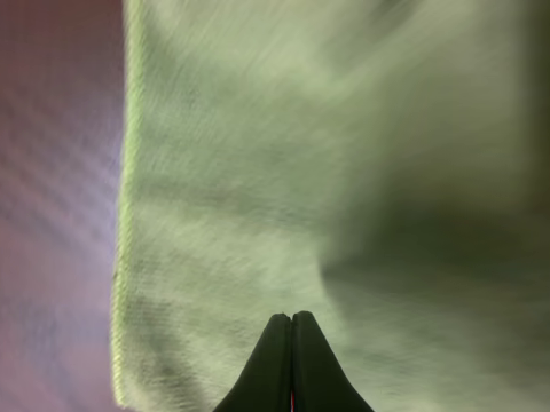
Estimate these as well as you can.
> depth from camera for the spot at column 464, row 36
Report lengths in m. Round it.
About 0.10 m from the camera.
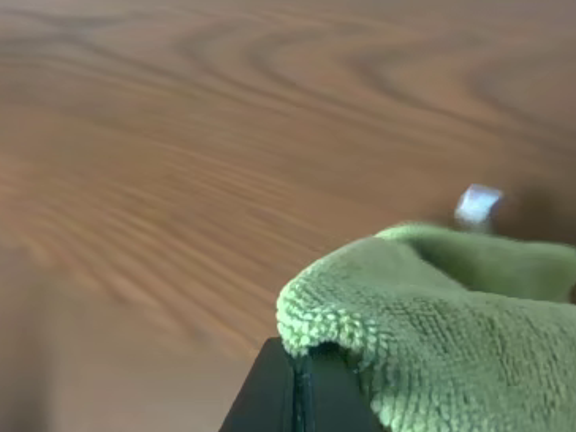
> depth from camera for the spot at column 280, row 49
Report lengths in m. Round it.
About 0.46 m from the camera.
